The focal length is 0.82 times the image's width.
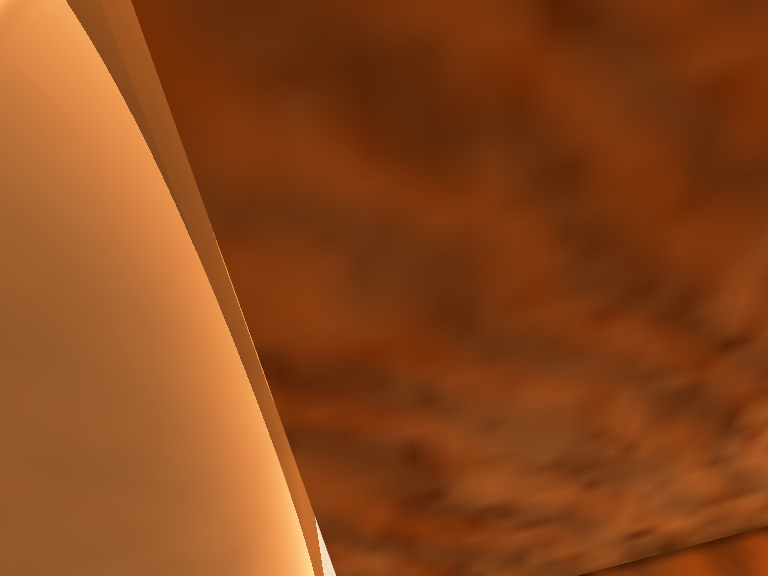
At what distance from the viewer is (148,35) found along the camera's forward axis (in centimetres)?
11.5

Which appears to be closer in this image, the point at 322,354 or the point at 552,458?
the point at 322,354

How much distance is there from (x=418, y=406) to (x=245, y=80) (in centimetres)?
11.5

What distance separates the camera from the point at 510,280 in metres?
0.172

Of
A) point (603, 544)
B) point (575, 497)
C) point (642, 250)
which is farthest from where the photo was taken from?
point (603, 544)

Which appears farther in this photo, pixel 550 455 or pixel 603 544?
pixel 603 544

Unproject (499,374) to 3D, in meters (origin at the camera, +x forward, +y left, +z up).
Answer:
(0.197, -0.036, -0.027)

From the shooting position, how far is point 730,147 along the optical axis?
15.8 cm

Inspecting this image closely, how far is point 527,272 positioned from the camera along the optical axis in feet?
0.562

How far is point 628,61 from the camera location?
137 millimetres

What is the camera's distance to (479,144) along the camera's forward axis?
14.3 centimetres

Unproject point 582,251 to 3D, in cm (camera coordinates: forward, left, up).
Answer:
(17.0, -5.4, 1.0)

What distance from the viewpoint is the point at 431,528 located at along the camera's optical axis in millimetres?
249

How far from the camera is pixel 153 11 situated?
11.3 cm

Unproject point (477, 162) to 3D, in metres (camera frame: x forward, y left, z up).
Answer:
(0.146, -0.022, 0.029)

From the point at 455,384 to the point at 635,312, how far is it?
5.9 cm

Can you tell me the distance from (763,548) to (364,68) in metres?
0.311

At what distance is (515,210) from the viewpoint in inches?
6.18

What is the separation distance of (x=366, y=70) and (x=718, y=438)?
0.687ft

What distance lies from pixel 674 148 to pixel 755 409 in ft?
0.450

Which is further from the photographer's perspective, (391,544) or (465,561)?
(465,561)

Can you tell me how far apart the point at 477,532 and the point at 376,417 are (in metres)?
0.094

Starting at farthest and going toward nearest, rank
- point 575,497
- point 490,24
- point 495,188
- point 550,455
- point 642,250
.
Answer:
1. point 575,497
2. point 550,455
3. point 642,250
4. point 495,188
5. point 490,24
